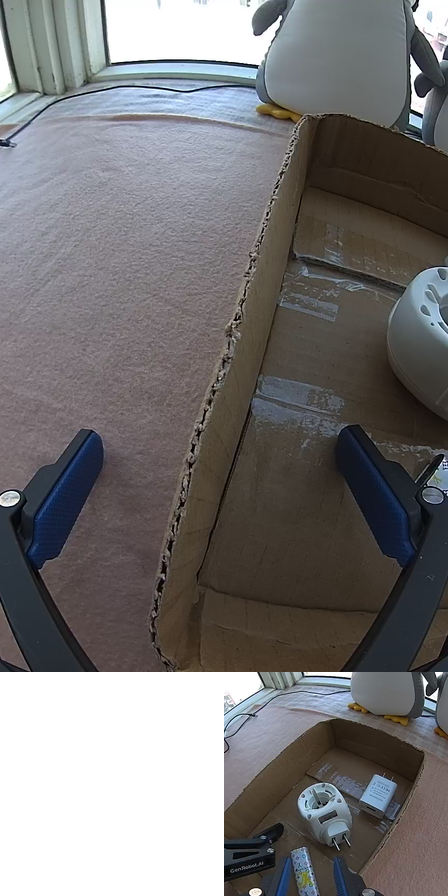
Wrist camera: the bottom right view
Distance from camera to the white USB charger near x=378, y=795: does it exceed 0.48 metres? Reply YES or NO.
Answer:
NO
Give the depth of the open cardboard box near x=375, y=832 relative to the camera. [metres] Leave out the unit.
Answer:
0.205
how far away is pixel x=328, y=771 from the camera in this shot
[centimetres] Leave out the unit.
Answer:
27.1
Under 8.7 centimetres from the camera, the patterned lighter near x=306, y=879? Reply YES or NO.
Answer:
NO
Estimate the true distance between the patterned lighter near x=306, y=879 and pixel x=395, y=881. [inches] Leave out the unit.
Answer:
4.2
